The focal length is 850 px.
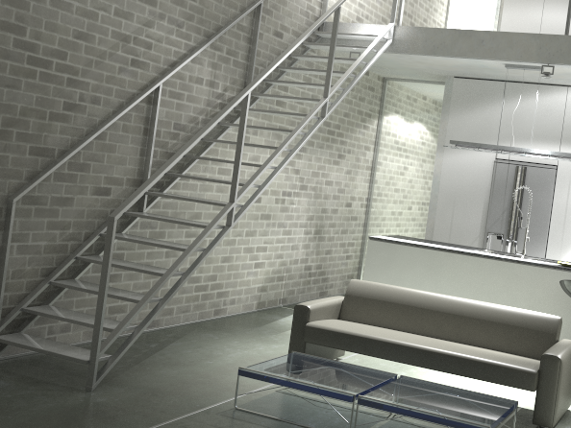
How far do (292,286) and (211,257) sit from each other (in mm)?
1886

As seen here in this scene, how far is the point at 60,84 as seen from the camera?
20.5 ft

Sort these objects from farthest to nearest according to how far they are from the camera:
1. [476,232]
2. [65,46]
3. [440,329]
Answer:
1. [476,232]
2. [440,329]
3. [65,46]

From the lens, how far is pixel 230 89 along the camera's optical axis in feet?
27.0

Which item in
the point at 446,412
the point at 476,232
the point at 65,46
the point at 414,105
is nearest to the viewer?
the point at 446,412

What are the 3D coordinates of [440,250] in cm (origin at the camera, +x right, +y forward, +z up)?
(158, 859, -38)

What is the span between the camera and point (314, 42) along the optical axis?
9.50 metres

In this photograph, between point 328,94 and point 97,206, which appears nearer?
point 97,206

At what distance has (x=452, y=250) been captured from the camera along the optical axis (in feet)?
28.0

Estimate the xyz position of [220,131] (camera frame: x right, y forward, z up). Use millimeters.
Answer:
(-610, 8135, 780)

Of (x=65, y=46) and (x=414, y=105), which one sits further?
(x=414, y=105)

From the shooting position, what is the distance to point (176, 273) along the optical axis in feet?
20.8

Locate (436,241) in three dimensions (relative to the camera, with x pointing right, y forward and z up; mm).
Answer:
(1704, 9516, -310)

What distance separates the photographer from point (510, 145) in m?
10.1

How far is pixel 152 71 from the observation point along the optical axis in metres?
7.15

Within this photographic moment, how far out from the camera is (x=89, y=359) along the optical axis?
18.4 feet

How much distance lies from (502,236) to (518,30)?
3.72 meters

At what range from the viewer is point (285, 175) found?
9.48 m

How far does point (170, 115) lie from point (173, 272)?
1.79 metres

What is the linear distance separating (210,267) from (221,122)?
143 cm

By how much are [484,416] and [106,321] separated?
8.67 ft

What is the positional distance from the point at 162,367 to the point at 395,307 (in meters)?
1.91
